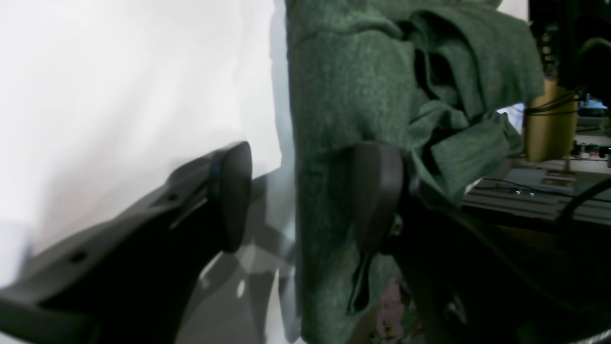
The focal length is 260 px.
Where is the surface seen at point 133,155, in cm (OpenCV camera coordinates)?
(-6.3, -0.7, 9.2)

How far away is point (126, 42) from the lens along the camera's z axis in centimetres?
8.7

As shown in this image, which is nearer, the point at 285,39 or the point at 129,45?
the point at 129,45

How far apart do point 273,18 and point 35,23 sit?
0.084 metres

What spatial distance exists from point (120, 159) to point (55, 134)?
18 mm

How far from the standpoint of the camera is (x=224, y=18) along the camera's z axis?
0.107 m

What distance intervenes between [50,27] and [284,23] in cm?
8.7

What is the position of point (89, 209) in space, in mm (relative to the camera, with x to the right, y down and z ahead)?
(-73, 11, 84)

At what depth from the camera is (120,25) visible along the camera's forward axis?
0.280 feet

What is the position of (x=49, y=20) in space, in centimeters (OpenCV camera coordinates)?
(-7.7, -4.5, 7.4)

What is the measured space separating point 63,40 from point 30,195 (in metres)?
0.048

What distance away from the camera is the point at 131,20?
87 millimetres

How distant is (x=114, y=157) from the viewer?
0.088m

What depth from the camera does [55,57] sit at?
0.076 metres

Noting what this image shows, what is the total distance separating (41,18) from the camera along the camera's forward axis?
0.241ft

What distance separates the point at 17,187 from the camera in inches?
2.89

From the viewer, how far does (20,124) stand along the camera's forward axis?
73 mm

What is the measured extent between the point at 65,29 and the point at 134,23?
0.76 inches
